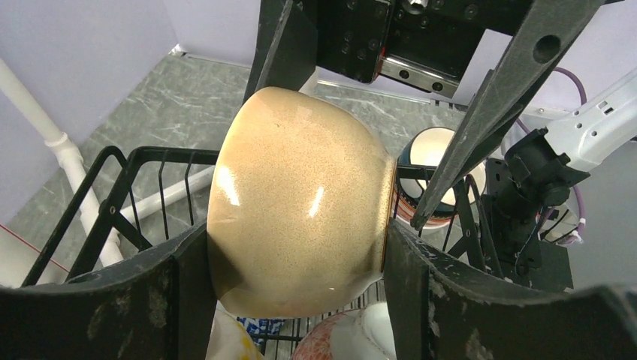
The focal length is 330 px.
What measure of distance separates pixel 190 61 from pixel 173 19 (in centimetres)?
10.9

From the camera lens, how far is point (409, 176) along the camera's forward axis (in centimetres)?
27.1

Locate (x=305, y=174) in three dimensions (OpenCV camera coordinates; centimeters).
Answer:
(-0.4, -0.3, 11.8)

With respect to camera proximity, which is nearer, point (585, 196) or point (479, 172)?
point (479, 172)

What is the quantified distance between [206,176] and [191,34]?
442mm

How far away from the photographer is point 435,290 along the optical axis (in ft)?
0.266

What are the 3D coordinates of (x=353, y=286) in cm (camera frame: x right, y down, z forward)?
(1.4, 4.1, 12.6)

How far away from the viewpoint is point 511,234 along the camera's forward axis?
0.486 m

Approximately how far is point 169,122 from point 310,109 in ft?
1.885

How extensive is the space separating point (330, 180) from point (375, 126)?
0.543 m

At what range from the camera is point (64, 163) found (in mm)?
525

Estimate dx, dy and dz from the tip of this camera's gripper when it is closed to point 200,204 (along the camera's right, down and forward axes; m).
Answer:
(-0.182, 0.019, 0.372)

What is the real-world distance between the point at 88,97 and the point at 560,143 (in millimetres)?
750

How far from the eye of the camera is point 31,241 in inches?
18.63

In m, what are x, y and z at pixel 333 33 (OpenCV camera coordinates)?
(0.009, -0.083, 0.181)

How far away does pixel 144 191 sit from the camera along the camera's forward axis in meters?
0.531

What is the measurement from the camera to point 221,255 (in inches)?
4.63

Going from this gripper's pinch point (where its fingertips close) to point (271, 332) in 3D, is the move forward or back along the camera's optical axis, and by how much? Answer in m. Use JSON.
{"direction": "forward", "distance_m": 0.234}

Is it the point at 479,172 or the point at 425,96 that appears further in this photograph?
the point at 425,96

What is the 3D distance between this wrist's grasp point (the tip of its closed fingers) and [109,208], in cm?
16.8

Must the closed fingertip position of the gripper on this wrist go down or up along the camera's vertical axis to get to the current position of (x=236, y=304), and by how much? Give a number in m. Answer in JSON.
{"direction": "down", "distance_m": 0.030}

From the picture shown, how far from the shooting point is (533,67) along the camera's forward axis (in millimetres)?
116

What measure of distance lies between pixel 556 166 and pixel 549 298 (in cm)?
44.5

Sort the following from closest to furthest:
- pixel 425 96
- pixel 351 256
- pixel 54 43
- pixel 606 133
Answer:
pixel 351 256 < pixel 606 133 < pixel 54 43 < pixel 425 96

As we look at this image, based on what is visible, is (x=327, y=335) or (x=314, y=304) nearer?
(x=314, y=304)

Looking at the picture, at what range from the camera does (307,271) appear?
0.383 feet

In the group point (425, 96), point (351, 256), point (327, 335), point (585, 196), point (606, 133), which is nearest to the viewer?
point (351, 256)
